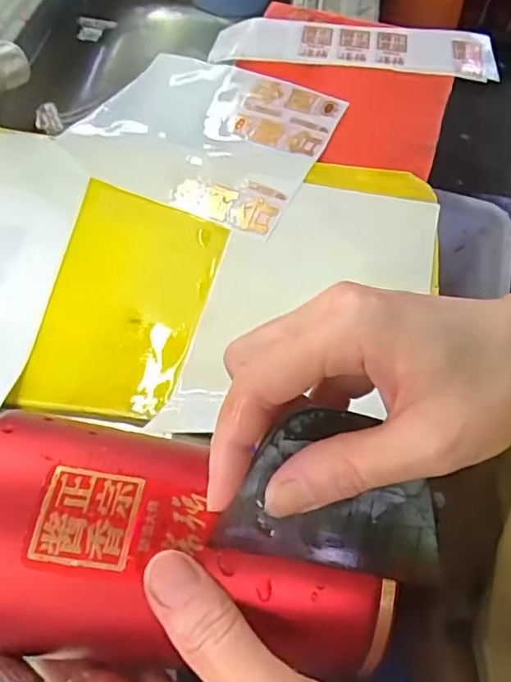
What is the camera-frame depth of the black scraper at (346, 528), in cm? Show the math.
Opposite edges: (216, 523), (439, 567)
Actual size across the view ~ 8.6 cm
Apparent size = sqrt((439 - 216)**2 + (567 - 523)**2) = 227 px
Focal length ~ 560 px
Depth = focal length * actual size / apparent size = 560 * 8.6 / 227 = 21.2 cm
